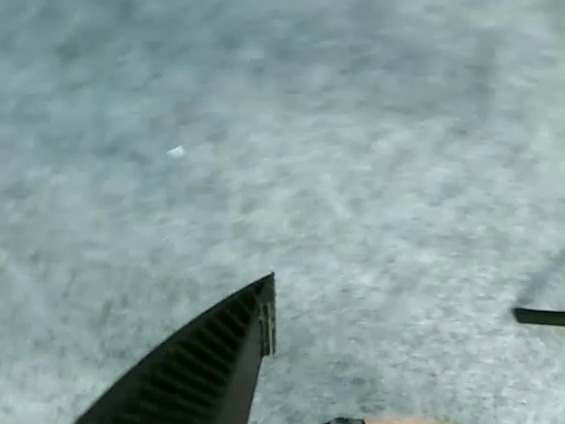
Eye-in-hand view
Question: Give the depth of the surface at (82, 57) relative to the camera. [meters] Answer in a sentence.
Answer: The depth is 0.127 meters.

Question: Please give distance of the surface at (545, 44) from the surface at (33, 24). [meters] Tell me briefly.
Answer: Best guess: 0.124 meters.

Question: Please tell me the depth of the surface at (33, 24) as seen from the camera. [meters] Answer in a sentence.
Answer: I'd estimate 0.124 meters.

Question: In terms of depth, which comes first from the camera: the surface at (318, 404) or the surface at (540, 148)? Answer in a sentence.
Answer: The surface at (540, 148) is nearer the lens.

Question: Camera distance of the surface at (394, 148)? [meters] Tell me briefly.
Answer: Maybe 0.135 meters.

